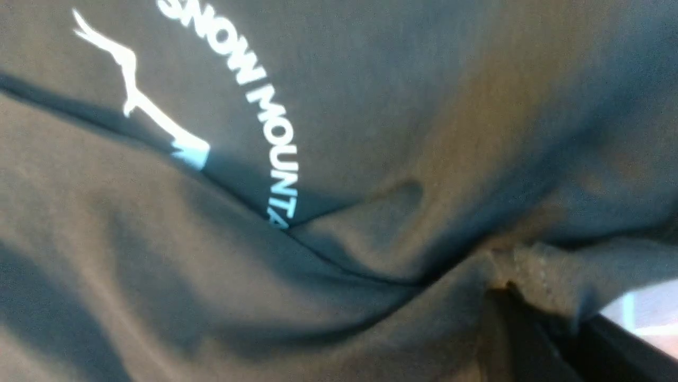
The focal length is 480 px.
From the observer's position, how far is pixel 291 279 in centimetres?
15.0

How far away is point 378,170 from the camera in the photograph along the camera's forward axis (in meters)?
0.141

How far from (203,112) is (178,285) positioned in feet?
0.191

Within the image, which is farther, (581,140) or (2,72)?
(2,72)

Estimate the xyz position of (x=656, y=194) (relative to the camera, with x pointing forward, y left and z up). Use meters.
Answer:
(0.124, -0.079, 0.001)

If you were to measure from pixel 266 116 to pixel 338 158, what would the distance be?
0.024 metres

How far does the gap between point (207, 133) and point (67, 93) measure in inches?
1.93

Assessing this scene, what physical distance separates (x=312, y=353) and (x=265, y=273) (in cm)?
2.9

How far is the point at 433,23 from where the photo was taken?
0.122 meters

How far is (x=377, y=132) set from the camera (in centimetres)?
13.6

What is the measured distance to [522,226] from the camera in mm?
133

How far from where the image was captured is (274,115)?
5.50 inches

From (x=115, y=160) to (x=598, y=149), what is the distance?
143mm

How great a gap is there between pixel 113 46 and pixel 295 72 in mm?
59

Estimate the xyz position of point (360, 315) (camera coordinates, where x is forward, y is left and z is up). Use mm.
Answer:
(148, -4, -36)

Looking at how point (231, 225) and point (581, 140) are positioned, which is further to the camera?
point (231, 225)

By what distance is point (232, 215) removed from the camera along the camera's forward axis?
0.153 metres

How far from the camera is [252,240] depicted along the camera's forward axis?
0.498 feet

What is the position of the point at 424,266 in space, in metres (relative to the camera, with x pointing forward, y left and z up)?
(0.141, -0.022, -0.020)

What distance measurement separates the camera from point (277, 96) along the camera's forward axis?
137 mm

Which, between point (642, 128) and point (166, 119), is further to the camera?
point (166, 119)
